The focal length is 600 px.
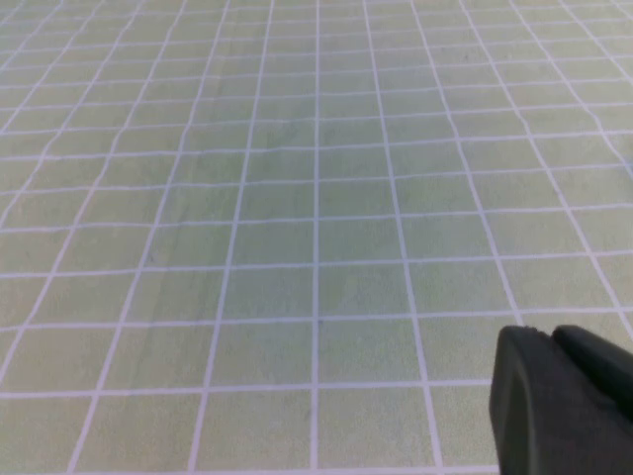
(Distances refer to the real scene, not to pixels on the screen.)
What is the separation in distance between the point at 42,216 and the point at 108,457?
193 millimetres

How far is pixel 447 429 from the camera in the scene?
0.249 metres

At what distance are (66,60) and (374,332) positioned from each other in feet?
1.482

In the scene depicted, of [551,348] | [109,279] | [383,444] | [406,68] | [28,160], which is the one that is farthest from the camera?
[406,68]

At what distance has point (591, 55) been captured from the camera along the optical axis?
0.516m

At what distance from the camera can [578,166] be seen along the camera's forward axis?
387 mm

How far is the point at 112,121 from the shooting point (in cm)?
47.9

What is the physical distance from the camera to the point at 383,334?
0.290 metres

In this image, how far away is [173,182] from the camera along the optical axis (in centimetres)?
40.5

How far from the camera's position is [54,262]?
0.349 metres

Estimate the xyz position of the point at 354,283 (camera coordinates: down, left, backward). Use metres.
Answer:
(0.020, -0.022, -0.319)

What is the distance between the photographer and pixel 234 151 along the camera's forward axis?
1.415ft

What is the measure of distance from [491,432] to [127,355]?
0.563 feet

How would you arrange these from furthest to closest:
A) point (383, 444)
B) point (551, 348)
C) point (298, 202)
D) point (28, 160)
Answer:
1. point (28, 160)
2. point (298, 202)
3. point (383, 444)
4. point (551, 348)

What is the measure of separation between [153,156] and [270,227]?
0.126 metres

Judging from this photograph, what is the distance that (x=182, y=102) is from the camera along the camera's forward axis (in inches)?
19.56

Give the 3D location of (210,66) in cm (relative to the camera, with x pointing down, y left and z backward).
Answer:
(-16.4, 9.4, -54.8)

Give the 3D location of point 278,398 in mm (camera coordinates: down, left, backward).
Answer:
(68, 15, -268)

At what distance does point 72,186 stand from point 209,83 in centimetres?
16.7

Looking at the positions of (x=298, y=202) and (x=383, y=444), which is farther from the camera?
(x=298, y=202)

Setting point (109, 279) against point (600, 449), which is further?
point (109, 279)

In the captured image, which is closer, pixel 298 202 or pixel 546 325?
pixel 546 325

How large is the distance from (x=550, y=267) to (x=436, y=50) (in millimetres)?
294
